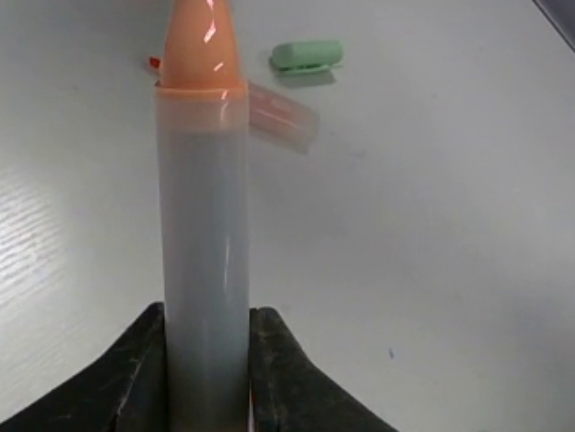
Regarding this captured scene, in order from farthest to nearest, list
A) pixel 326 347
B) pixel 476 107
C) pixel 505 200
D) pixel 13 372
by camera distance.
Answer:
pixel 476 107 → pixel 505 200 → pixel 326 347 → pixel 13 372

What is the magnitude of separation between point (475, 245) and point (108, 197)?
0.766 ft

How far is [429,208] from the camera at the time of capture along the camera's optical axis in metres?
0.43

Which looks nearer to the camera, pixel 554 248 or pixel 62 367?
pixel 62 367

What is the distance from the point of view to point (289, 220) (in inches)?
14.74

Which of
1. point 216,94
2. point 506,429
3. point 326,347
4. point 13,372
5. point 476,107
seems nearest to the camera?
point 216,94

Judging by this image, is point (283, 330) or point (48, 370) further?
point (48, 370)

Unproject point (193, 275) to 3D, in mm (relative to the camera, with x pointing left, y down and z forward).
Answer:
(15, 9, 108)

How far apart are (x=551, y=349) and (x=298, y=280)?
17.9 centimetres

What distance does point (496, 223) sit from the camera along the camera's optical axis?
1.504 feet

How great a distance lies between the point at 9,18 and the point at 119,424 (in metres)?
0.31

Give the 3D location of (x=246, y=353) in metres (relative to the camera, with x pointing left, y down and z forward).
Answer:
(0.007, 0.023, 0.117)

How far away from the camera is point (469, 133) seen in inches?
19.14

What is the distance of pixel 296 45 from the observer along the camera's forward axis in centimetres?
41.1

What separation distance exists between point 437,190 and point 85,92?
22.5cm

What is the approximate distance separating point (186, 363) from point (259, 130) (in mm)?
292

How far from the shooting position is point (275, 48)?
0.42m

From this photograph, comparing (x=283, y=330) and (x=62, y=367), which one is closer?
(x=283, y=330)

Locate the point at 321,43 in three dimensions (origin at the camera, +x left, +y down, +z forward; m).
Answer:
(-0.019, -0.103, 0.419)

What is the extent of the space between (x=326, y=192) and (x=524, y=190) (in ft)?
0.56

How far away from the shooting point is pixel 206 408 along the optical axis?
0.11m

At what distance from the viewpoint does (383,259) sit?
0.40 metres

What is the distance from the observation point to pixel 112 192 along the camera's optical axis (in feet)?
1.08
